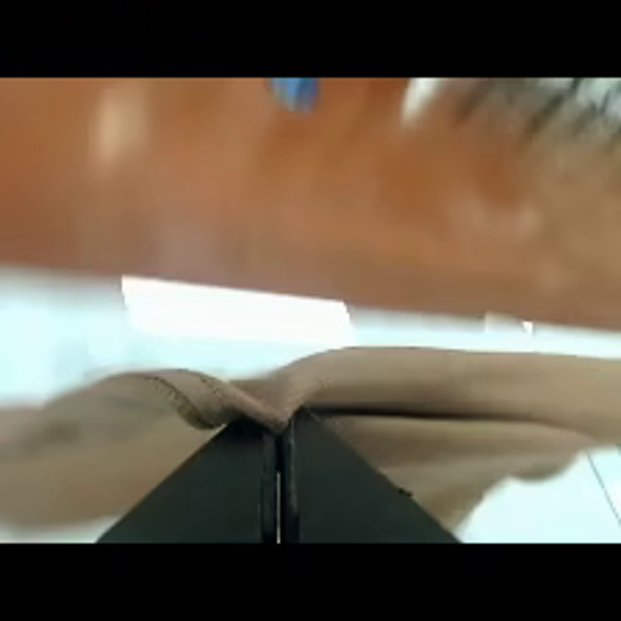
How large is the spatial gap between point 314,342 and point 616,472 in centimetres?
48.7

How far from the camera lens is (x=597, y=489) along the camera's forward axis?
927mm

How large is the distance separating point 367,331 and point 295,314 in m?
0.105

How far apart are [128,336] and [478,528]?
0.468 metres

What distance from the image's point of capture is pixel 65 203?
2.403 feet

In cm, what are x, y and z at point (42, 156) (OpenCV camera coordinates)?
(-27.5, -18.4, 74.3)

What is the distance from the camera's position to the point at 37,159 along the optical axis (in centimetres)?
73.8

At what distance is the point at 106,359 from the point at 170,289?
0.396ft

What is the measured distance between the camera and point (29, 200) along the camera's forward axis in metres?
0.710

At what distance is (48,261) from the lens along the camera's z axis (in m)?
0.695

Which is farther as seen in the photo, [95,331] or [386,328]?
[386,328]

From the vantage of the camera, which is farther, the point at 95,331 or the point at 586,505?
the point at 586,505

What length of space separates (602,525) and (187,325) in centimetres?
61.4

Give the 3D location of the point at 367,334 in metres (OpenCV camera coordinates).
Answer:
(0.102, 0.017, 0.877)

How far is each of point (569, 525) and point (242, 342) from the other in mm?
491

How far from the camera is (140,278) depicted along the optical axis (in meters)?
0.746

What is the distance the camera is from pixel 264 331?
800 millimetres

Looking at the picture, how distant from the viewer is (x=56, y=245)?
706mm

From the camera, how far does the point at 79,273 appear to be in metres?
0.711

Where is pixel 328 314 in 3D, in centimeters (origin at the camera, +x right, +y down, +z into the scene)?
(5.1, -0.9, 86.6)
